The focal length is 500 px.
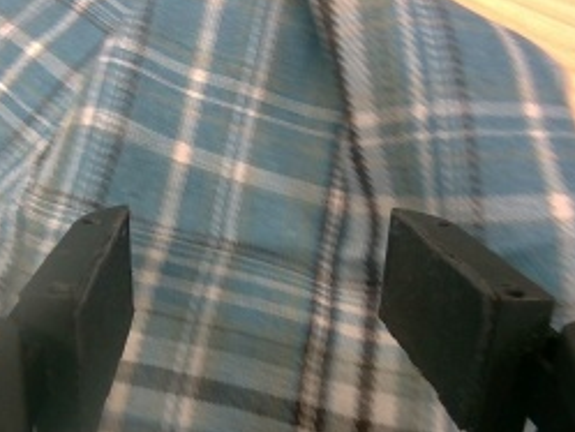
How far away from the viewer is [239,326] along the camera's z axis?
12.3 centimetres

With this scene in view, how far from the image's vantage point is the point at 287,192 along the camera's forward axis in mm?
136

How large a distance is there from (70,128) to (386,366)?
0.099 m

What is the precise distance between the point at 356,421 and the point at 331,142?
2.81 inches

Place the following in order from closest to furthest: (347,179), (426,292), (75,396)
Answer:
(75,396), (426,292), (347,179)

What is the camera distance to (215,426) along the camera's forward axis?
113 millimetres

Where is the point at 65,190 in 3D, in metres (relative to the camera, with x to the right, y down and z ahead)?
(-0.054, -0.006, 0.117)

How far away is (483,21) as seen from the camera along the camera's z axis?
0.122 m

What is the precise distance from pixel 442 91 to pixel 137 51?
75mm

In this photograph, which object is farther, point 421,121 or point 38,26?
point 38,26

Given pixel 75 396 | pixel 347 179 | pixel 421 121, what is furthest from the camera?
pixel 347 179

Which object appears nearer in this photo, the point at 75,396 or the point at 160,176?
the point at 75,396

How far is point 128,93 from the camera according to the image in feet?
0.411

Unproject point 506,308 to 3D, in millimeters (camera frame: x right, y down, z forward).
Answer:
(29, 12, 71)

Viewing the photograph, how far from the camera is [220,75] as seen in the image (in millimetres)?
132

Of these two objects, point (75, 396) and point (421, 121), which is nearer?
point (75, 396)

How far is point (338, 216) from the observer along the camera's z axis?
13.9cm

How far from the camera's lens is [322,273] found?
0.133 metres

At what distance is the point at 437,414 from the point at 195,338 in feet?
0.193

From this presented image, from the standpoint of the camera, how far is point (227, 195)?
0.130m

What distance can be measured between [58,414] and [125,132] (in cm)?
7.7

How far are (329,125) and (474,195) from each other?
4.4 cm

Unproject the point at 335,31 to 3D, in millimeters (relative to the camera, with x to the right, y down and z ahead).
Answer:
(11, -43, 119)
